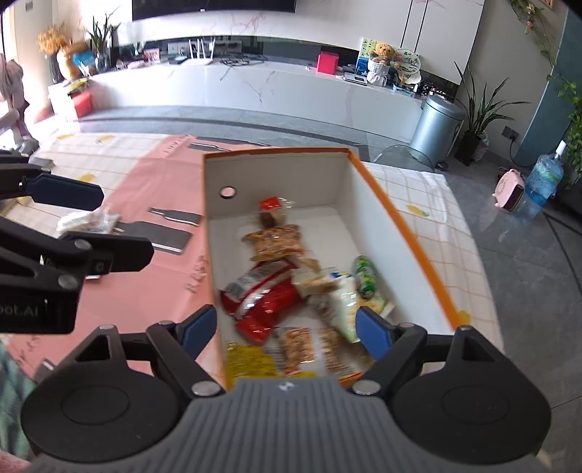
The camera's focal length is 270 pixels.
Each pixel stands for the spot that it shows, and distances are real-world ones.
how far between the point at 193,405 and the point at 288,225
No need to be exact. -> Roughly 352 millimetres in a straight line.
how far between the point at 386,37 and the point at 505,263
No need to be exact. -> Roughly 1481 millimetres in a straight line.
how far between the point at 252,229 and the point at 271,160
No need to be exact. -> Roughly 107 millimetres in a straight line.
